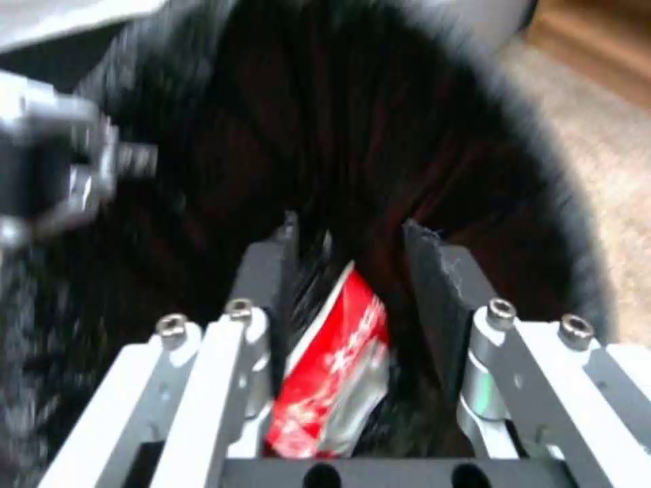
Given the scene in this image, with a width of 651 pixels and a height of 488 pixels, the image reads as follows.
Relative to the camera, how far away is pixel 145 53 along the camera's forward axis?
0.576ft

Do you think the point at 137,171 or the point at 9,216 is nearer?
the point at 9,216

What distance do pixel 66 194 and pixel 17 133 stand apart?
0.033 m

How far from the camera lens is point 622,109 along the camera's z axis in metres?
0.860

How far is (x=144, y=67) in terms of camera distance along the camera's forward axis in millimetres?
177

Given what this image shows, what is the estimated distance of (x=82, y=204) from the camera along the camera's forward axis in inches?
6.47

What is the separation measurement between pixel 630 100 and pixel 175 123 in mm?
1130

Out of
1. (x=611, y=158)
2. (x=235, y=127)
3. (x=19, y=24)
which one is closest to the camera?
(x=235, y=127)

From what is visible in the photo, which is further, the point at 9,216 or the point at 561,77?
the point at 561,77

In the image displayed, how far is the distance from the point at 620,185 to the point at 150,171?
90.8 cm

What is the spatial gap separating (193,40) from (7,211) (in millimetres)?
106

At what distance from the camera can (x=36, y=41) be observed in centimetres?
40.9

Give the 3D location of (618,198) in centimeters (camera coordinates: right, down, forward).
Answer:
(61.6, -7.4, 69.5)

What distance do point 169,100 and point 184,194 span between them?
5.1 centimetres

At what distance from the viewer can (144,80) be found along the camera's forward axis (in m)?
0.180

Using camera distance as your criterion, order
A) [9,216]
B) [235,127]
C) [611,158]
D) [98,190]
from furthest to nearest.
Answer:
[611,158] → [235,127] → [98,190] → [9,216]

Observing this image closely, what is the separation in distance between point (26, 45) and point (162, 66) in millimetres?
378

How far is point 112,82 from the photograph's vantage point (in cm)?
17.2

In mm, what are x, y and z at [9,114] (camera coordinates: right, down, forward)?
(-116, -36, 120)

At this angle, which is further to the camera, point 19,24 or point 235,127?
point 19,24

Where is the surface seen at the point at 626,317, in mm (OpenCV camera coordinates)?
(500, 91, 548)

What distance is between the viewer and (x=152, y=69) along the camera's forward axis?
0.180m

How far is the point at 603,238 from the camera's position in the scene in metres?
0.635
